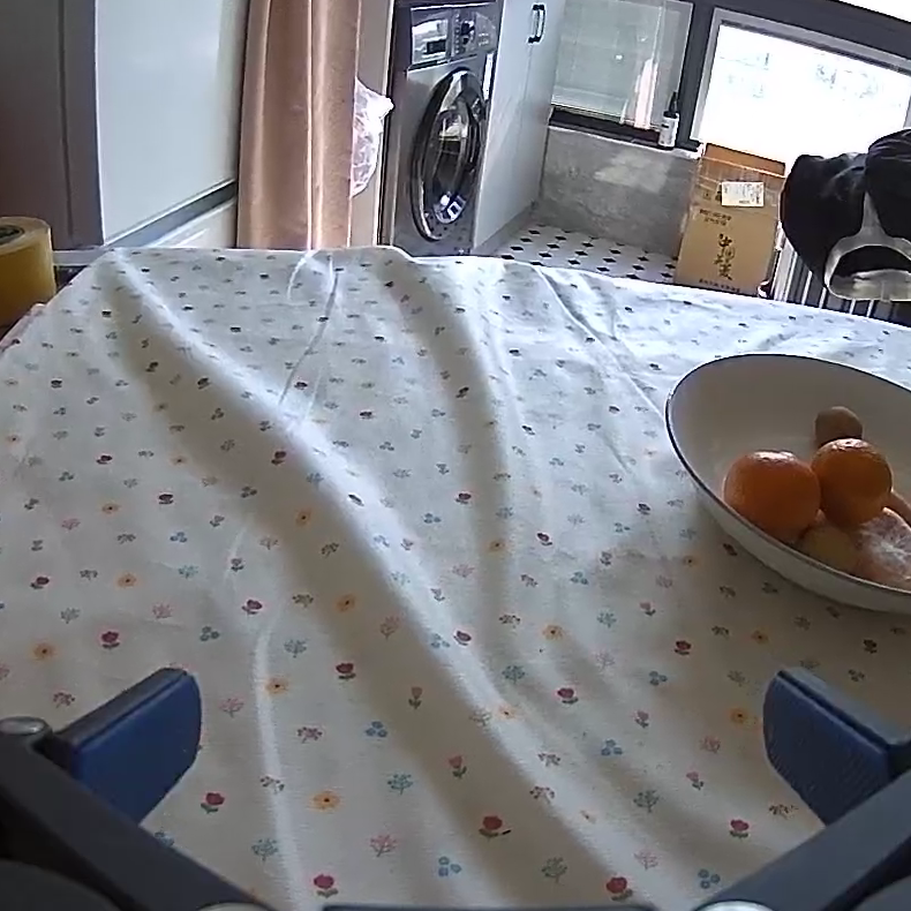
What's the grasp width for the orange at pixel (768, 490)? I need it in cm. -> approximately 4.4 cm
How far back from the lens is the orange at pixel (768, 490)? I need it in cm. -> approximately 35.2 cm
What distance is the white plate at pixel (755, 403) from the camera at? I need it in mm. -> approximately 458 mm
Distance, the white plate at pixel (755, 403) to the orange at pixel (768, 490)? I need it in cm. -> approximately 11.9 cm
